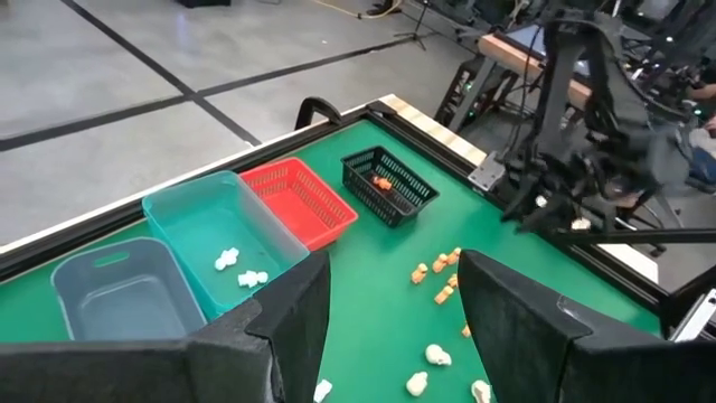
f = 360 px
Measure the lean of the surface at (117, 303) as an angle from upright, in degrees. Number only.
90
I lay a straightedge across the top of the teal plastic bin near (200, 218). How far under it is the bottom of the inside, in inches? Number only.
2.2
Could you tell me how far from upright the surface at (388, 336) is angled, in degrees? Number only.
90
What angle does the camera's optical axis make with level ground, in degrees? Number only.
41
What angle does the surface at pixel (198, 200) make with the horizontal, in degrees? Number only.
81
